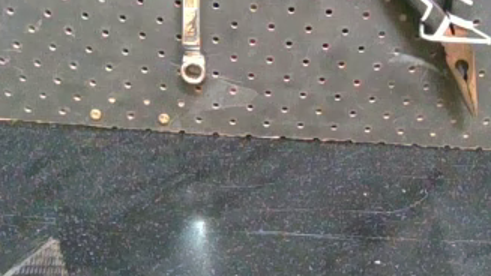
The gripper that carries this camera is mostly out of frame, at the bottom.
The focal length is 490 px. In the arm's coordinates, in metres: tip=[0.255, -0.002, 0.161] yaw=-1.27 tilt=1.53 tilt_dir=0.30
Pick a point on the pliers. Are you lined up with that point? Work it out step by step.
Pliers: at (446, 30)
Going straight down, the gripper lands: below the picture
Error right in the picture ~ 0.093 m
Error up in the picture ~ 0.242 m
Picture right, in the arm's axes = (cos(yaw), sin(yaw)) = (cos(-1.27), sin(-1.27)) = (0.296, -0.955)
Picture up, in the arm's axes = (-sin(yaw), cos(yaw)) = (0.955, 0.296)
Move = error right * picture right + error up * picture up = 0.093 * (0.296, -0.955) + 0.242 * (0.955, 0.296) = (0.259, -0.017) m
Goal = tip + move = (0.255, -0.002) + (0.259, -0.017) = (0.514, -0.019) m
Length of the move = sqrt(0.259**2 + (-0.017)**2) = 0.260 m
Lined up (within 0.02 m)? 0.260 >= 0.02, so no
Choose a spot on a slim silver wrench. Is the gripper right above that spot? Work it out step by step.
Slim silver wrench: at (189, 45)
Going straight down, the gripper lands: below the picture
Error right in the picture ~ -0.080 m
Error up in the picture ~ 0.244 m
Picture right, in the arm's axes = (cos(yaw), sin(yaw)) = (cos(-1.27), sin(-1.27)) = (0.296, -0.955)
Picture up, in the arm's axes = (-sin(yaw), cos(yaw)) = (0.955, 0.296)
Move = error right * picture right + error up * picture up = -0.080 * (0.296, -0.955) + 0.244 * (0.955, 0.296) = (0.209, 0.149) m
Goal = tip + move = (0.255, -0.002) + (0.209, 0.149) = (0.464, 0.147) m
Length of the move = sqrt(0.209**2 + 0.149**2) = 0.257 m
Lined up (within 0.02 m)? 0.257 >= 0.02, so no
